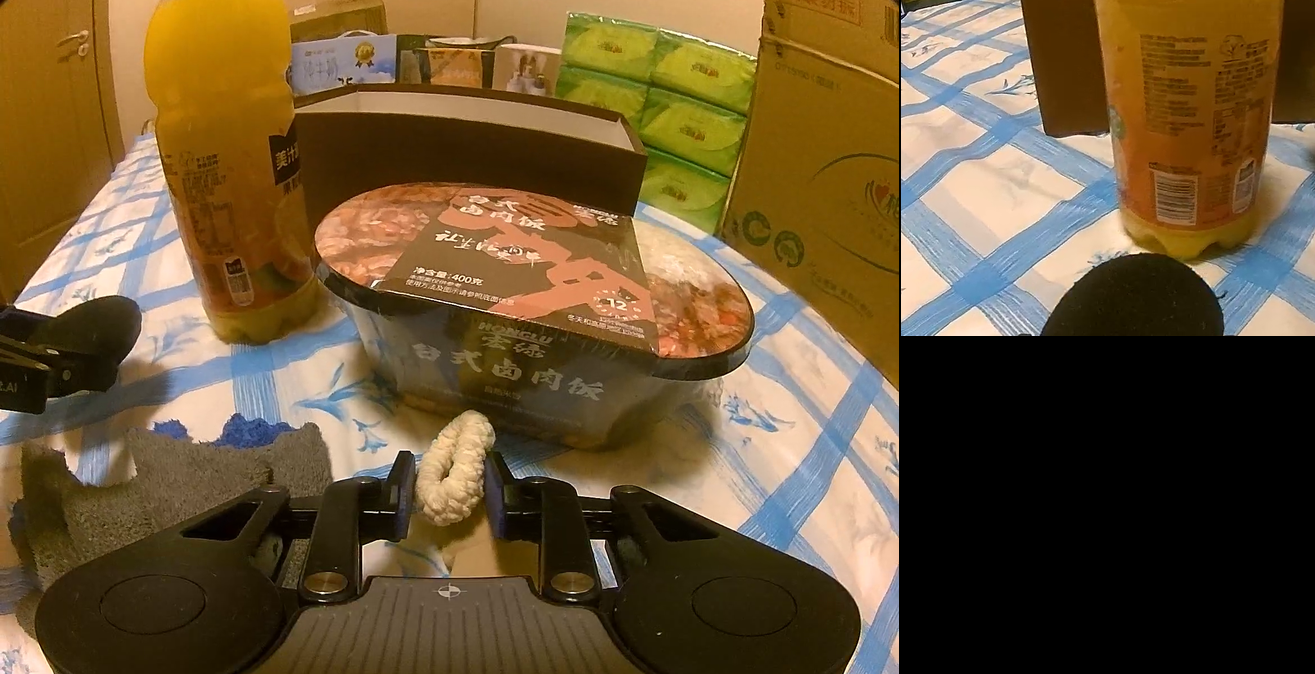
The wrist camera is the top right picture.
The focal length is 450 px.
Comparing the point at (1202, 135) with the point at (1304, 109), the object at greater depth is the point at (1304, 109).
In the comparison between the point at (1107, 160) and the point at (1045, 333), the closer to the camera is the point at (1045, 333).
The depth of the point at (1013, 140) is 0.346 m.
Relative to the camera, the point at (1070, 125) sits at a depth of 0.340 m.
